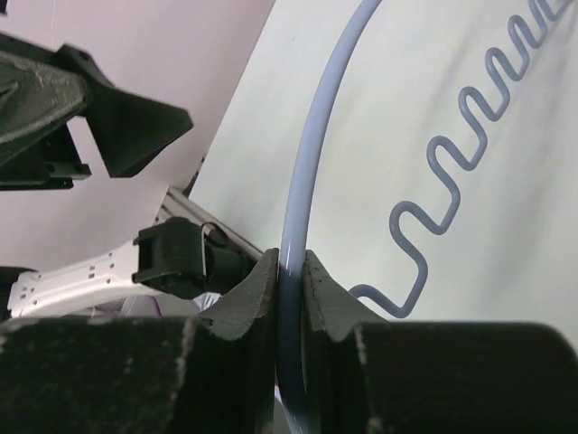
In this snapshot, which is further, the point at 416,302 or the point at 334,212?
the point at 334,212

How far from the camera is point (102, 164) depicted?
0.638 metres

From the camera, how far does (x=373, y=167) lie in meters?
0.412

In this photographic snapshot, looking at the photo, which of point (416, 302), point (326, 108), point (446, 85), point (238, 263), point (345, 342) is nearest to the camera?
point (345, 342)

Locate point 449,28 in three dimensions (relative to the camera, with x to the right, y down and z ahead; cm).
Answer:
(17.5, -21.5, 39.3)

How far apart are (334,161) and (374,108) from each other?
8.0cm

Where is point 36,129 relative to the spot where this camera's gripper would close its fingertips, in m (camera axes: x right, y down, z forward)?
(-0.129, -0.062, 0.027)

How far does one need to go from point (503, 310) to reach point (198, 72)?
2.079 ft

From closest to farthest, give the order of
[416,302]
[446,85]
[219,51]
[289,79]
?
[416,302] → [446,85] → [289,79] → [219,51]

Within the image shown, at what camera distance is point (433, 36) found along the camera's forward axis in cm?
40.3

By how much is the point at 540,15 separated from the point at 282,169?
0.334 metres

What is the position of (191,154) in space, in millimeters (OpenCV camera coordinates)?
(-209, -135, 728)

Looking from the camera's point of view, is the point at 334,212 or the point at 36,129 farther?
the point at 334,212

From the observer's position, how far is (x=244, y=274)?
19.12 inches

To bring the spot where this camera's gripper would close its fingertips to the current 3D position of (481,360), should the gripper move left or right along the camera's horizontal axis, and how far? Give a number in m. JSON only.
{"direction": "right", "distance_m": 0.019}

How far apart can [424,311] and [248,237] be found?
279 mm

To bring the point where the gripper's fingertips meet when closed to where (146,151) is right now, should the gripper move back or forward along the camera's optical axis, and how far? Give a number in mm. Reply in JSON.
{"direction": "forward", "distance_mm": 89}

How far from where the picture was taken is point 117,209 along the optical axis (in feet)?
2.239

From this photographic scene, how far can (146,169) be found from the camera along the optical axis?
2.256 ft

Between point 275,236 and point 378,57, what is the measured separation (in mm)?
270

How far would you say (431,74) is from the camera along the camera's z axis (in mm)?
393

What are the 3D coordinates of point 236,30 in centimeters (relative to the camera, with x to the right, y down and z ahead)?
(-11.2, -37.1, 68.8)

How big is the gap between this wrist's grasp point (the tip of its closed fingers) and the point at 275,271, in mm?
32

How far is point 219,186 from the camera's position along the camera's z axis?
0.616 m

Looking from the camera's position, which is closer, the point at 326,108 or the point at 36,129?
the point at 326,108

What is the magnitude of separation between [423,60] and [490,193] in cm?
18.5

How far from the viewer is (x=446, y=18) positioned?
0.399m
